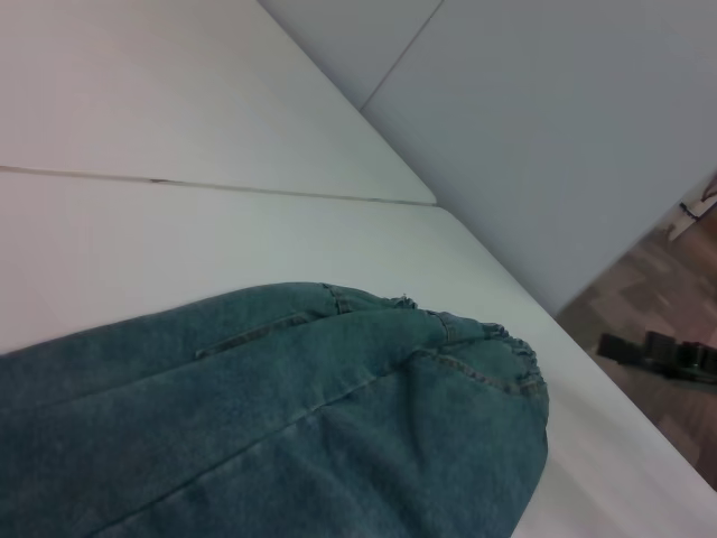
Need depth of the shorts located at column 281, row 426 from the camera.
The camera is 352 mm from the shorts located at column 281, row 426.
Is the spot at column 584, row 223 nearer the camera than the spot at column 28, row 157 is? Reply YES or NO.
NO
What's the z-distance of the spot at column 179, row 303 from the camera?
Roughly 389 mm from the viewpoint.
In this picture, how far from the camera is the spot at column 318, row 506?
It's 331 mm away.
